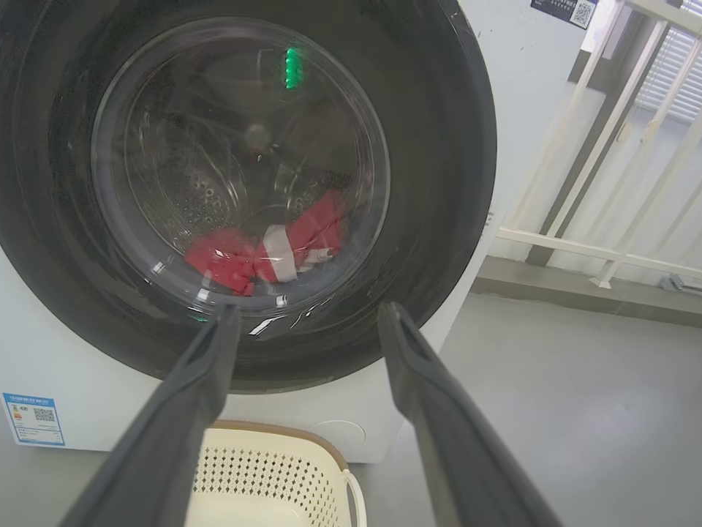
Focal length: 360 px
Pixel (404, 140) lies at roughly 14.2 inches from the camera.
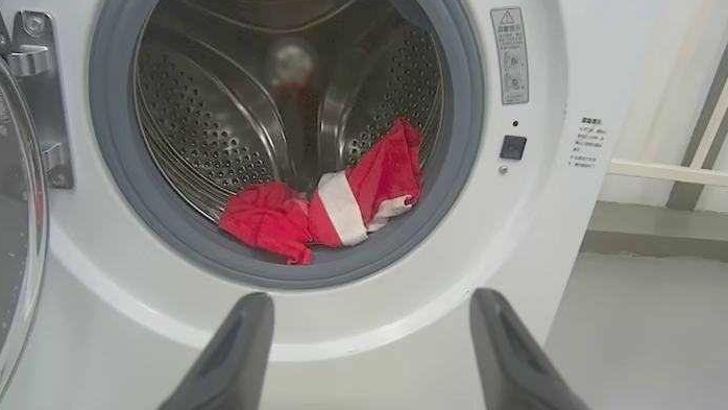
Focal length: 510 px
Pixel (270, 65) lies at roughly 32.0 inches from the camera.
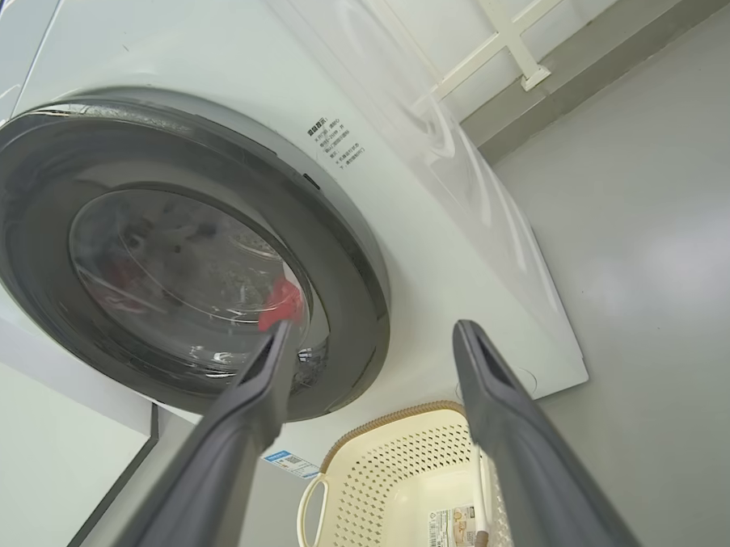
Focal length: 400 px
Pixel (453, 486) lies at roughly 24.3 inches from the camera.
